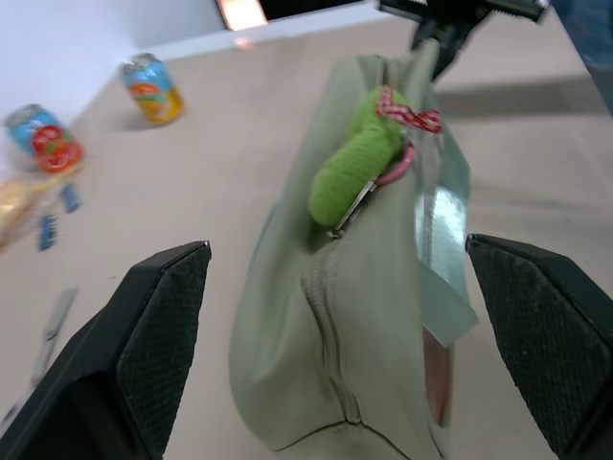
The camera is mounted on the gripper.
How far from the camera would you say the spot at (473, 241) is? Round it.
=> 10 centimetres
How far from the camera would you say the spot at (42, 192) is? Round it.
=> 53 centimetres
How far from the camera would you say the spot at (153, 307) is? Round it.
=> 7 centimetres
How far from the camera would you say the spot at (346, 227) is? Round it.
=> 16 centimetres
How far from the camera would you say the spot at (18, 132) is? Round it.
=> 51 centimetres
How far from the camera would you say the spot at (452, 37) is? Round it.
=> 26 centimetres
